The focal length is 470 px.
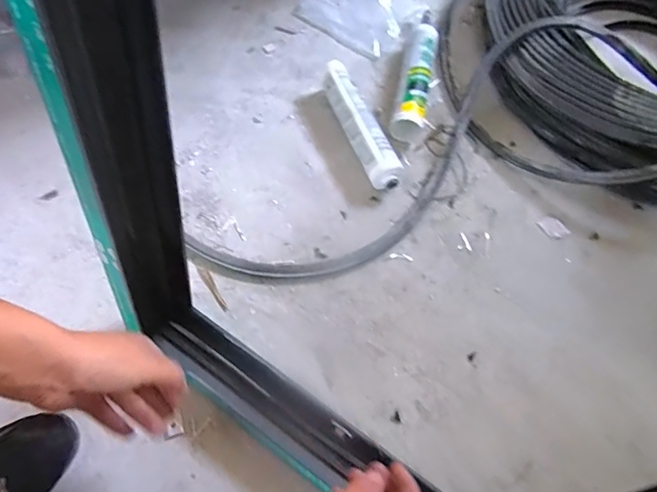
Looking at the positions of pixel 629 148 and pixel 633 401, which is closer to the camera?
pixel 633 401

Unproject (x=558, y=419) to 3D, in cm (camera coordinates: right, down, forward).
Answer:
(26.7, 20.2, 54.4)

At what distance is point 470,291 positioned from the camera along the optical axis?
2.008 feet

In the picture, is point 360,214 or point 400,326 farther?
point 360,214

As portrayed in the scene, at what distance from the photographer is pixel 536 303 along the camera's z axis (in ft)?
1.977

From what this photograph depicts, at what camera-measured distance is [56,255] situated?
610 millimetres

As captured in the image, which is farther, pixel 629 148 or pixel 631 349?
pixel 629 148

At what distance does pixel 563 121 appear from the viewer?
0.697 meters

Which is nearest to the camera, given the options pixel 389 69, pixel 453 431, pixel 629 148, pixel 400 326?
pixel 453 431

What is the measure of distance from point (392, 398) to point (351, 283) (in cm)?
15.0

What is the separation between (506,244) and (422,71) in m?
0.305

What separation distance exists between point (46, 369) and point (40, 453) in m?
0.224

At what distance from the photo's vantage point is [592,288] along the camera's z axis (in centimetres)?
61.0

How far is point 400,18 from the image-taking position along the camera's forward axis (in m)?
0.830

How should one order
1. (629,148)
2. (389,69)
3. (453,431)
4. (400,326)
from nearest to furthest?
(453,431) → (400,326) → (629,148) → (389,69)

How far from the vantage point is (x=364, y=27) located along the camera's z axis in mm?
826

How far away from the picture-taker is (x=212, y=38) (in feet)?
2.639

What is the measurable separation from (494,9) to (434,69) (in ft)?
0.502

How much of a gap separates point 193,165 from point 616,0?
0.849 metres

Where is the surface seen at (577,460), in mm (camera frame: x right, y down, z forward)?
(279, 240, 524)

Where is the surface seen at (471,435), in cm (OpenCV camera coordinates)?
(16.2, 21.6, 53.0)

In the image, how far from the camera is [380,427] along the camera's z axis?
53.1 centimetres

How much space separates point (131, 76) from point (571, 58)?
0.656 meters
